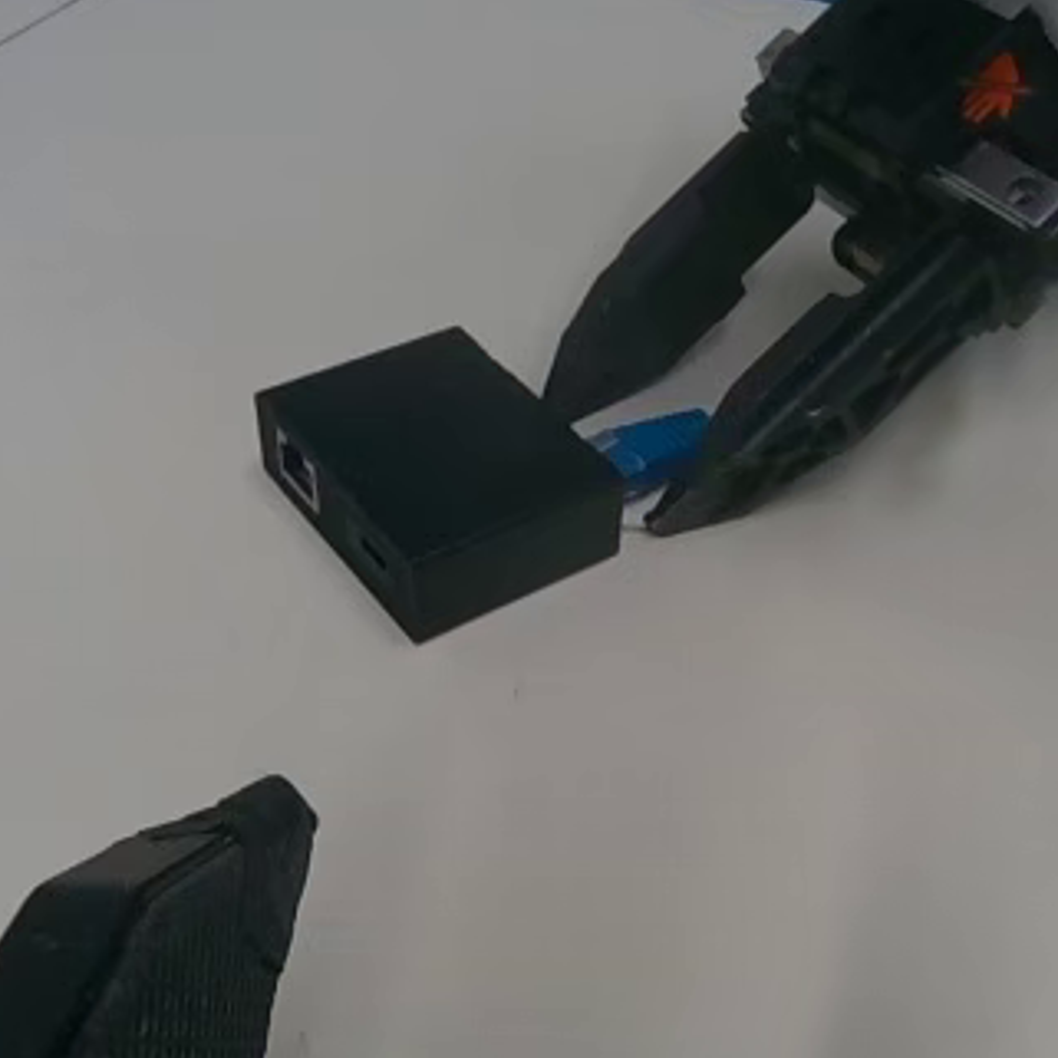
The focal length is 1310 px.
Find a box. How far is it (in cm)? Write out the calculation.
Pixel: (440, 486)
Edges: (318, 528), (559, 419)
Size in the image = √((559 - 318)² + (528 - 419)²) = 265 px
Real size ≈ 4.9 cm
Distance from the camera = focal length · real size / size in the image = 1310 · 4.9 / 265 = 24.2 cm
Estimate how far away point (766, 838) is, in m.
0.211
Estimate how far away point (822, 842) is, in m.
0.211
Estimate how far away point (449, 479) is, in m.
0.232
